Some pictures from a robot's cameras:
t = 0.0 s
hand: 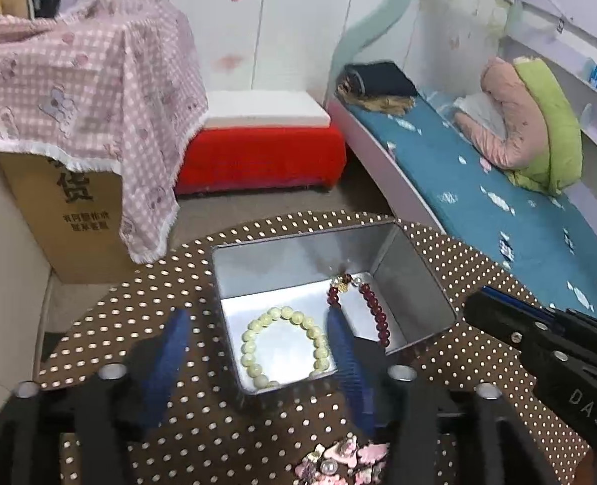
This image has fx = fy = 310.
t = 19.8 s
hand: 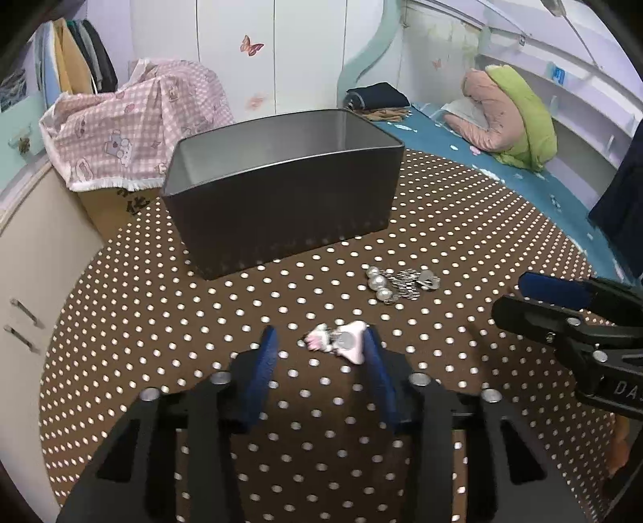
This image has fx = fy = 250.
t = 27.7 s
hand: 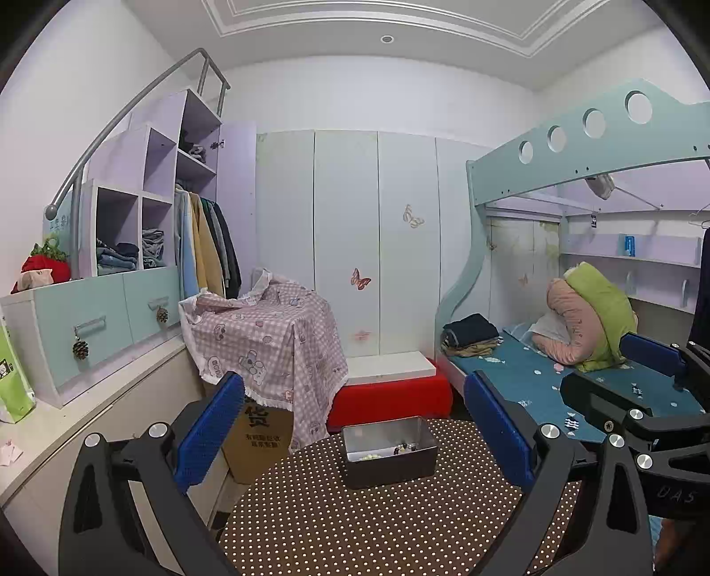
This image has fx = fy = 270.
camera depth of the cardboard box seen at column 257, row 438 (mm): 1011
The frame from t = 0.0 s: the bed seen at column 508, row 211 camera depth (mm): 969
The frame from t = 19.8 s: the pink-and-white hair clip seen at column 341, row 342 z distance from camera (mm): 123
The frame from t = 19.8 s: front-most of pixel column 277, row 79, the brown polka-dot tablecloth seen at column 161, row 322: brown polka-dot tablecloth seen at column 161, row 322
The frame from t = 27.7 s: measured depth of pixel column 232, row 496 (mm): 952
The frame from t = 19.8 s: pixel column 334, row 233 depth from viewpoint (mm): 168
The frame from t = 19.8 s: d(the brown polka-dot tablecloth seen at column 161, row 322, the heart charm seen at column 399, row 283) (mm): 154
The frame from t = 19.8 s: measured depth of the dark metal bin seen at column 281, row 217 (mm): 141
